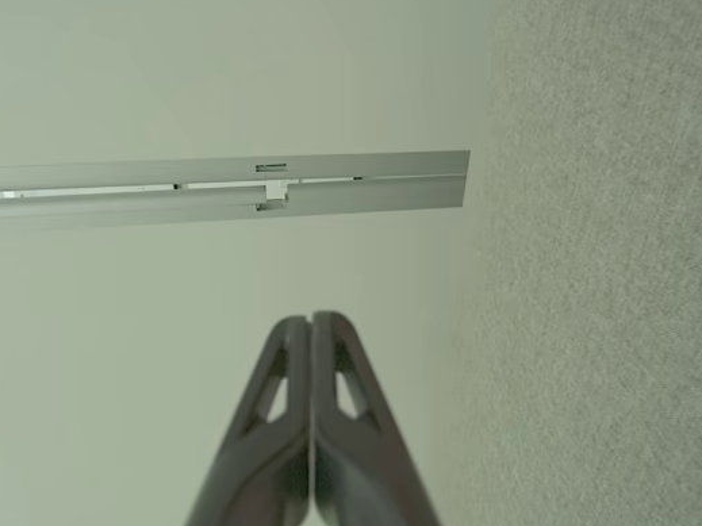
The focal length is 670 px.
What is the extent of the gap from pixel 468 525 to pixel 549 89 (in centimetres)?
27.8

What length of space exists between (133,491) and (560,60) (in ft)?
3.16

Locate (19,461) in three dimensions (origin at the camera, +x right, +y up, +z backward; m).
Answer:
(-0.505, -0.304, -0.967)

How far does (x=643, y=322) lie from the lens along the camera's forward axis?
0.23m

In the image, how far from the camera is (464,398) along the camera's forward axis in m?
0.43

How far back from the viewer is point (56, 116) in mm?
715

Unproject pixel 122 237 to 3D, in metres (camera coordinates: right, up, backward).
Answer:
(-0.281, 0.032, -0.799)

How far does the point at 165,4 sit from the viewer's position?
2.208 ft

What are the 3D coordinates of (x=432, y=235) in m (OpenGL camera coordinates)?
(0.101, 0.034, -0.851)

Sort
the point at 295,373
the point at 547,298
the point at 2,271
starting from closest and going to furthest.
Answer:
the point at 295,373 → the point at 547,298 → the point at 2,271

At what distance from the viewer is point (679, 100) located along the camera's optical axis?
20.7cm

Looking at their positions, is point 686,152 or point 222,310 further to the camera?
point 222,310

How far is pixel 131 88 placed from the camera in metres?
0.71

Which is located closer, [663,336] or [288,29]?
[663,336]

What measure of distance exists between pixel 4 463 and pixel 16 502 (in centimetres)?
8.9

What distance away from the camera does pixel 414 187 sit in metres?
0.81

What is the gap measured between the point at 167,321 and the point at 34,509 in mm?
440

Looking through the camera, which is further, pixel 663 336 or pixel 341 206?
pixel 341 206

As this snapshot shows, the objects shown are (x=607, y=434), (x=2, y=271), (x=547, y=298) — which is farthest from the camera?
(x=2, y=271)

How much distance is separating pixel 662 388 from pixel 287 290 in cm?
67.2

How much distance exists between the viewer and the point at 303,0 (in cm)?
68.7

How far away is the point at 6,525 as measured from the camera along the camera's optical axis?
1030 mm

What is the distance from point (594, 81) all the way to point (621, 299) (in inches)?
3.21
